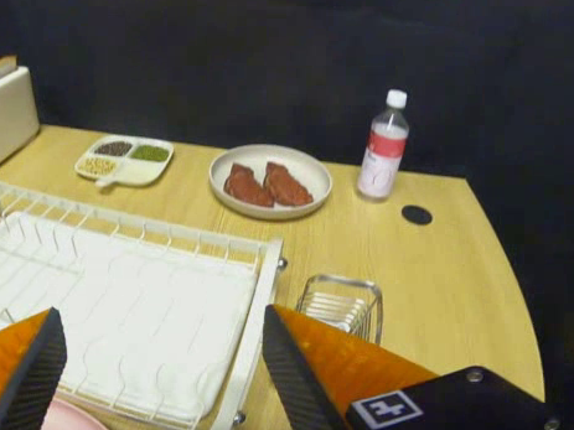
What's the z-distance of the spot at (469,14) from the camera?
0.599 meters or so.
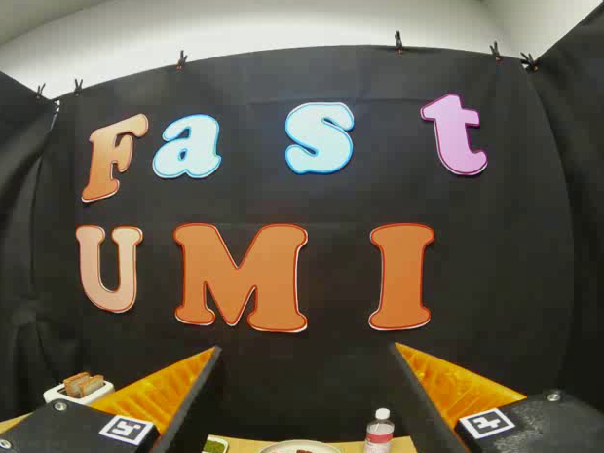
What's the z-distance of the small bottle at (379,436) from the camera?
0.517 meters or so.
